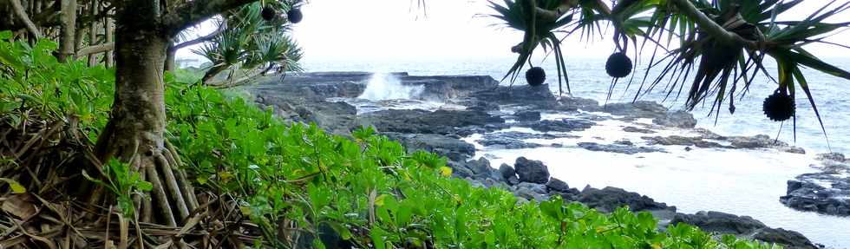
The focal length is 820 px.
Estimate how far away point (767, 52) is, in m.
3.759
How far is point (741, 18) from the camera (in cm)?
380.9
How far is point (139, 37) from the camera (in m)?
4.066
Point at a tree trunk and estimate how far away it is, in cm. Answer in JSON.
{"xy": [144, 119], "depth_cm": 406.9}
